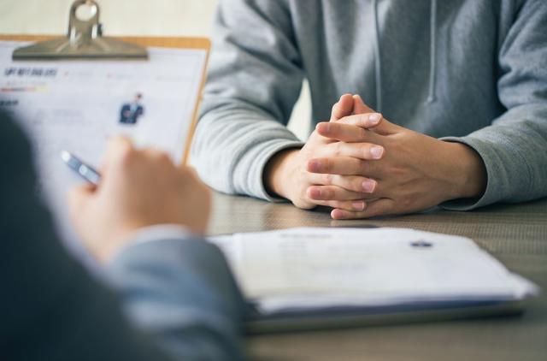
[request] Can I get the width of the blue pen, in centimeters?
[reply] 1.0 cm
